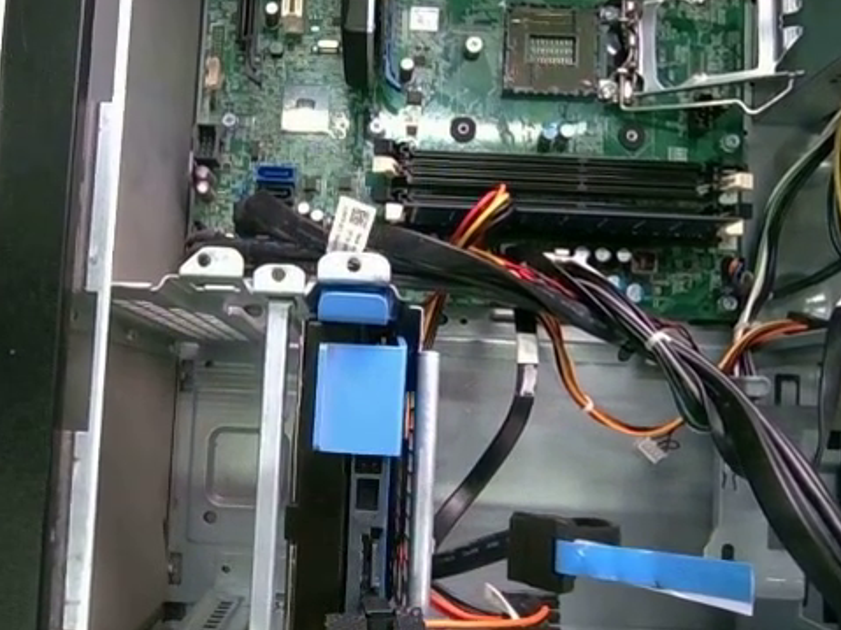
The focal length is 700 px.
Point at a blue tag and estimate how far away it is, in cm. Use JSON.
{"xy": [575, 560], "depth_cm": 13.4}
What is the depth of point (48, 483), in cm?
15.0
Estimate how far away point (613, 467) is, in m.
0.317
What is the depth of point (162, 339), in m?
0.289
